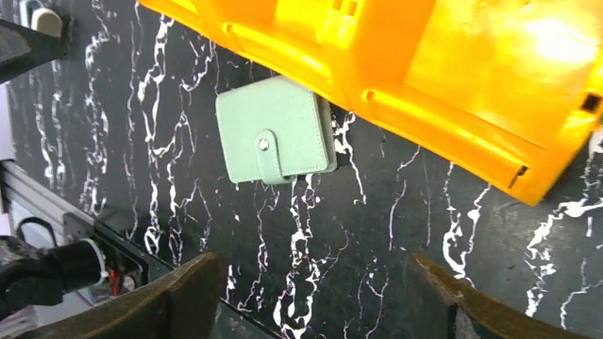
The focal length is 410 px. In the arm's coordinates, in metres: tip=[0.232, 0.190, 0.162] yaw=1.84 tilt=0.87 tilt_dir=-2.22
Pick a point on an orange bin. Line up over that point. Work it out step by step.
Orange bin: at (478, 66)
Going straight down, the gripper lands at: (449, 201)
Offset right in the picture ~ 0.015 m
Offset up in the picture ~ 0.082 m
Picture right, in the arm's axes = (cos(yaw), sin(yaw)) = (cos(1.84), sin(1.84)) = (-0.266, 0.964)
Picture up, in the arm's axes = (-sin(yaw), cos(yaw)) = (-0.964, -0.266)
Move = offset right * picture right + offset up * picture up = 0.015 * (-0.266, 0.964) + 0.082 * (-0.964, -0.266) = (-0.083, -0.007) m
Target = tip + move = (0.232, 0.190) + (-0.083, -0.007) = (0.149, 0.183) m
Distance to move = sqrt((-0.083)**2 + (-0.007)**2) = 0.083 m
Lined up already (within 0.02 m)? 0.083 >= 0.02, so no
